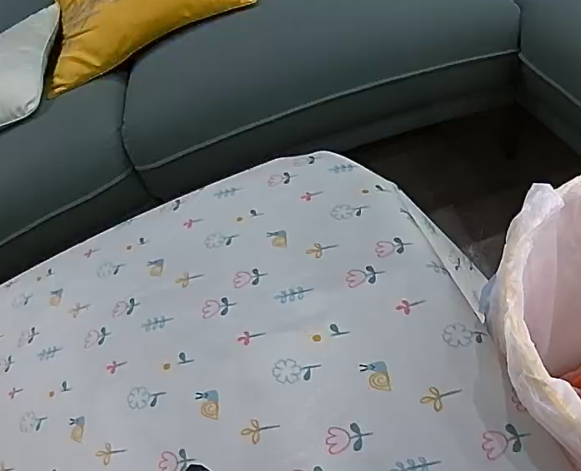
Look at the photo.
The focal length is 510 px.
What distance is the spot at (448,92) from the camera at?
33.6 inches

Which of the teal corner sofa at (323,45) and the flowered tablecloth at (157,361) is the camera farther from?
the teal corner sofa

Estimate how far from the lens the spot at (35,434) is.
12.0 inches

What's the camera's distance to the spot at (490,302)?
10.8 inches

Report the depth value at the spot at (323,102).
31.9 inches

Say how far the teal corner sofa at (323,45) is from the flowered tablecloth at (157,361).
24.6 inches

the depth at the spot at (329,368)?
11.0 inches

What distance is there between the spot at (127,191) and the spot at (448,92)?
22.4 inches

